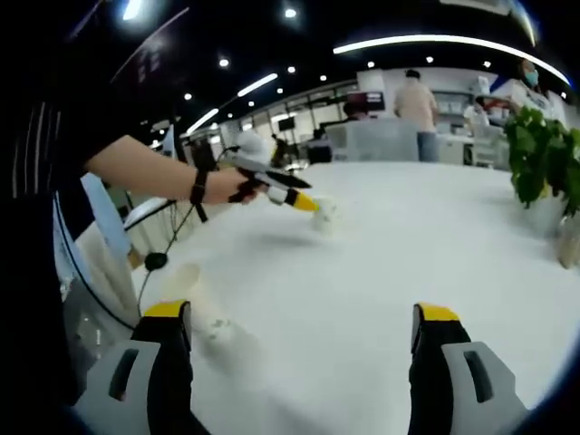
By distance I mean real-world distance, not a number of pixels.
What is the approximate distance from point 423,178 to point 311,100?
18.219 feet

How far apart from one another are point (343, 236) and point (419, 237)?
163 millimetres

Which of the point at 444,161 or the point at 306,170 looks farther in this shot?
the point at 444,161

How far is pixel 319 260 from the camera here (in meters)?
0.350

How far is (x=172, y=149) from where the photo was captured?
0.525 meters

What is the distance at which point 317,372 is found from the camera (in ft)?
0.534

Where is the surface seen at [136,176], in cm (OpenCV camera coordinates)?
(-26.4, -7.2, 22.2)

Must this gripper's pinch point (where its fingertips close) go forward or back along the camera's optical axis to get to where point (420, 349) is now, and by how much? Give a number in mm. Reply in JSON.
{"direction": "back", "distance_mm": 70}

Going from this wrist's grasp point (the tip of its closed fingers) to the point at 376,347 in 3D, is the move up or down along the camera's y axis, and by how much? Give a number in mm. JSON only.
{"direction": "down", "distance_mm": 91}

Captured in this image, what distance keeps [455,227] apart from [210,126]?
6217mm

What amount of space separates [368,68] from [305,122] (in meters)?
2.519

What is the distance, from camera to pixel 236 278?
0.348m

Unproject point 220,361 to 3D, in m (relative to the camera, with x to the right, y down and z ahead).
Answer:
(-0.104, 0.185, 0.188)

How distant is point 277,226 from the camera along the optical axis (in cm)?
52.0

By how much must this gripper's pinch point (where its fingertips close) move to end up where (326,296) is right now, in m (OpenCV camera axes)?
(0.029, 0.057, 0.140)

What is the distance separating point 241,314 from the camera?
0.263 m

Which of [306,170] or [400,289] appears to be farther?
[306,170]

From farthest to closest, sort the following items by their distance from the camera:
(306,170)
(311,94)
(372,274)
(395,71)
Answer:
(311,94) → (395,71) → (306,170) → (372,274)

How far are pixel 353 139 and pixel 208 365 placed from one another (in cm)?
123.1

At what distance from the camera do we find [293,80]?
14.098 ft

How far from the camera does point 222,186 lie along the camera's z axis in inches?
12.88

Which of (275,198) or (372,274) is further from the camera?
(275,198)

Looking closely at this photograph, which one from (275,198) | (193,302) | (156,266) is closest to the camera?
(193,302)

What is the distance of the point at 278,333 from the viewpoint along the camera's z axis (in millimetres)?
223

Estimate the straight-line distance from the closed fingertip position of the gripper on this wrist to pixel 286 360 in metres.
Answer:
0.126

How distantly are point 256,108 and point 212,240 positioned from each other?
5.958 metres

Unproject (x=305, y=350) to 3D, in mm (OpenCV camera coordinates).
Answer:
(7, 155, 194)
